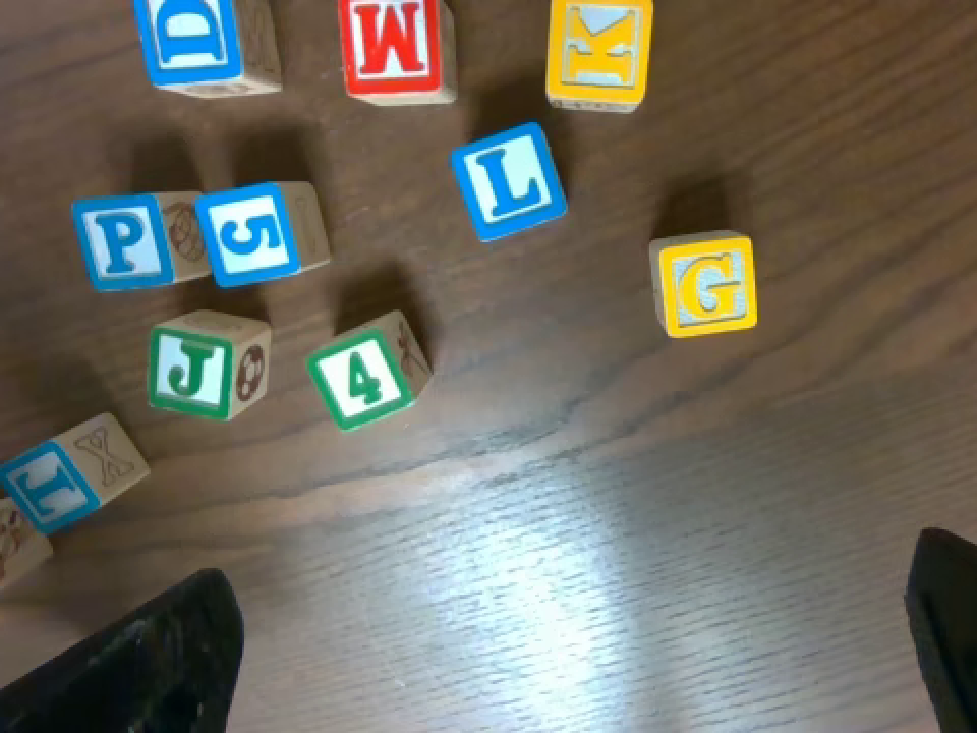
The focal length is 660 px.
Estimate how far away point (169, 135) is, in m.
0.238
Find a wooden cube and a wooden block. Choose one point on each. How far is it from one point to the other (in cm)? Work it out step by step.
Wooden cube: at (212, 347), depth ≈ 22.7 cm
Wooden block: at (705, 271), depth ≈ 21.4 cm
Difference in the image plane ≈ 16.8 cm
Depth difference = 22.7 - 21.4 = 1.3 cm
Total distance = √(difference in the image plane² + depth difference²) = √(16.8² + 1.3²) = 16.9 cm
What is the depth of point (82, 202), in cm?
21.5
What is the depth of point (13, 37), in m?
0.231
